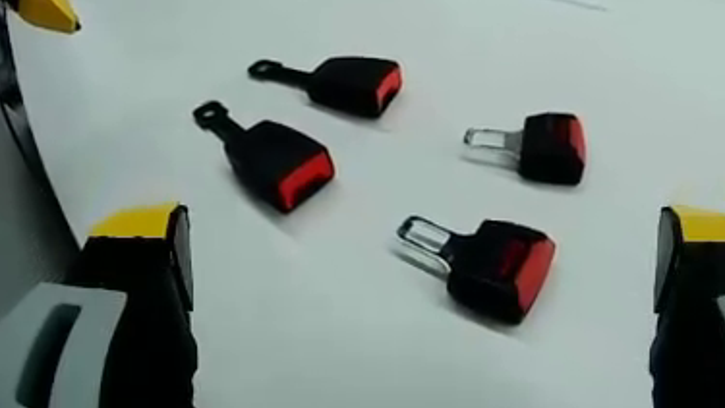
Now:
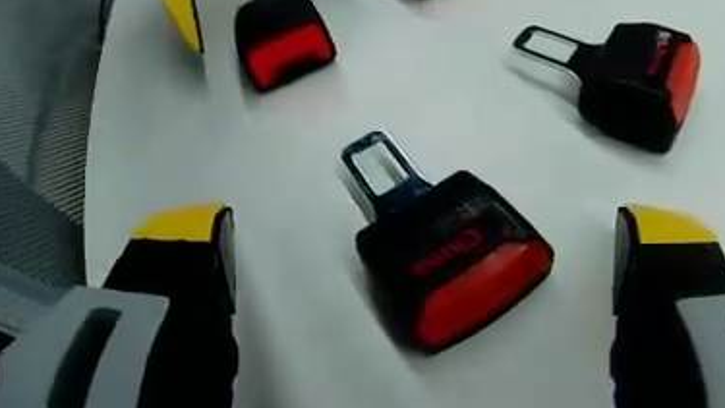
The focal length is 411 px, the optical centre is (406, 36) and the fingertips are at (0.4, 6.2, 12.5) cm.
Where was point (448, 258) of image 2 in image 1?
[513, 261]
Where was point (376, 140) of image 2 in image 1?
[414, 221]
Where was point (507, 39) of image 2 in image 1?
[457, 139]
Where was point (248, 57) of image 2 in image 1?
[276, 188]
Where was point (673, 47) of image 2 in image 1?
[567, 123]
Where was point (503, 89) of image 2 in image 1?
[466, 172]
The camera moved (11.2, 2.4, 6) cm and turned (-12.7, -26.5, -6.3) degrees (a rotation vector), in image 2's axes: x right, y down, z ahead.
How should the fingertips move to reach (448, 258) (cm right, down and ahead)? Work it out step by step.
Match in image 1: (513, 261)
Lens distortion: large, but it mostly cancels out here
Corrected for the turn = (513, 261) rotated by (12.7, 26.5, 6.3) degrees = (709, 214)
Parallax in x = 709 - 448 = 261 px
Pixels from centre = 709 - 406 = 303 px
Depth = (focal length × move right - pixels from centre × move ahead) / parallax = (411 × 11.2 - 303 × 6) / 261 = (4603.2 - 1818) / 261 = 2785.2 / 261 = 10.7 cm
Right of the camera ≈ 1.2 cm
Down from the camera ≈ 6.5 cm
From the fingertips = (right, down, depth) - fingertips = (1.2, 6.5, 10.7) - (0.4, 6.2, 12.5) = (0.8, 0.3, -1.8) cm
Between the fingers? yes
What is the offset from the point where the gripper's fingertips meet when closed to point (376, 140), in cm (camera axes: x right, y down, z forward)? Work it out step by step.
Match in image 1: (414, 221)
Lens distortion: small
Corrected for the turn = (414, 221) rotated by (12.7, 26.5, 6.3) degrees = (595, 143)
Parallax in x = 595 - 376 = 219 px
Pixels from centre = 595 - 406 = 189 px
Depth = (focal length × move right - pixels from centre × move ahead) / parallax = (411 × 11.2 - 189 × 6) / 219 = (4603.2 - 1134) / 219 = 3469.2 / 219 = 15.8 cm
Right of the camera = (x - centre x) × depth / focal length = (376 - 406) × 15.8 / 411 = -1.2 cm
Down from the camera = (y - centre y) × depth / focal length = (140 - 36) × 15.8 / 411 = 4.0 cm
From the fingertips = (right, down, depth) - fingertips = (-1.2, 4.0, 15.8) - (0.4, 6.2, 12.5) = (-1.6, -2.2, 3.3) cm
Between the fingers? no
